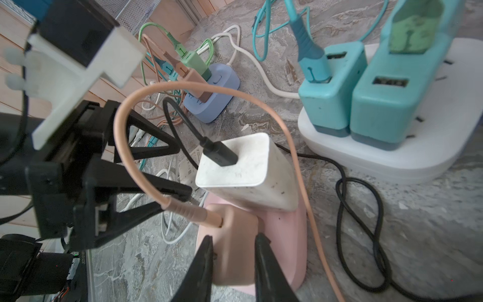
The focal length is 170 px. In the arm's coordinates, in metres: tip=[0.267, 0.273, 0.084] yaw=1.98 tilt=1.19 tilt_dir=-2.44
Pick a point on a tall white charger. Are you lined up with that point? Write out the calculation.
Tall white charger: pixel (257, 183)
Going straight down, the gripper lands at: (227, 243)
Gap right in the picture ≈ 0.026 m
Gap up in the picture ≈ 0.023 m
Picture right, in the arm's axes = (cos(yaw), sin(yaw)) = (cos(1.98), sin(1.98)) = (-0.398, 0.917)
Picture up, in the arm's axes = (-sin(yaw), cos(yaw)) = (-0.917, -0.398)
Move = gap right · picture right + gap up · picture up = 0.026 · (-0.398, 0.917) + 0.023 · (-0.917, -0.398) = (-0.031, 0.015) m
Goal = tip + move = (0.267, 0.273) + (-0.031, 0.015) = (0.236, 0.288) m
Length of the move = √((-0.031)² + 0.015²) = 0.034 m
Lined up (within 0.02 m)? 0.034 ≥ 0.02, so no
